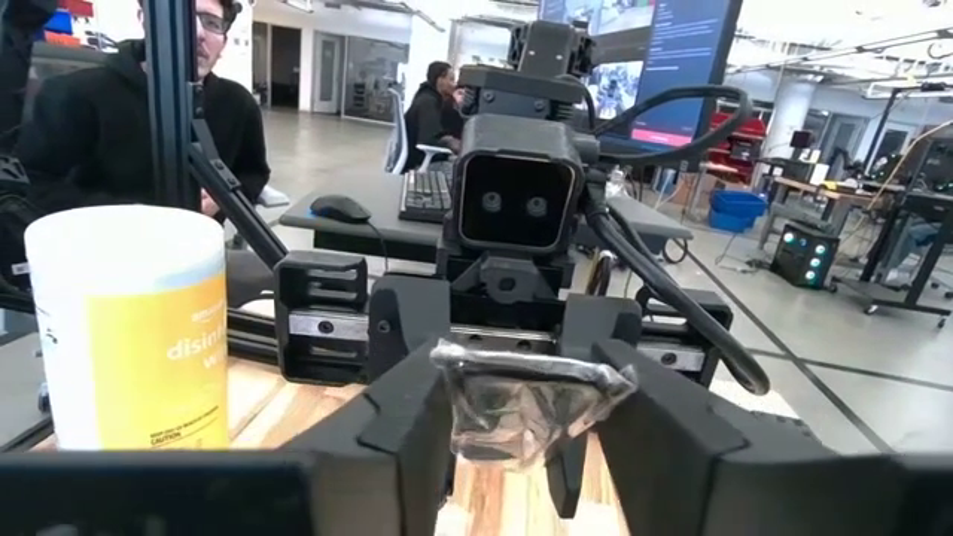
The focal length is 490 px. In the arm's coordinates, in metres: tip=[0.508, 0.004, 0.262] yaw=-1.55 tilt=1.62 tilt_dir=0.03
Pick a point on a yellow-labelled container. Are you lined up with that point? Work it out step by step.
Yellow-labelled container: pixel (127, 259)
Going straight down, the gripper lands at: (504, 439)
Gap right in the image: about -0.209 m
Gap up in the image: about 0.171 m
Image right, in the arm's axes = (cos(yaw), sin(yaw)) = (cos(-1.55), sin(-1.55)) = (0.021, -1.000)
Image up, in the arm's axes = (-sin(yaw), cos(yaw)) = (1.000, 0.021)
Move = gap right * image right + gap up * image up = -0.209 * (0.021, -1.000) + 0.171 * (1.000, 0.021) = (0.167, 0.213) m
New position = tip + move = (0.508, 0.004) + (0.167, 0.213) = (0.675, 0.217) m
Length of the move = sqrt(0.167^2 + 0.213^2) = 0.271 m
Lined up (within 0.02 m)? 0.271 >= 0.02, so no
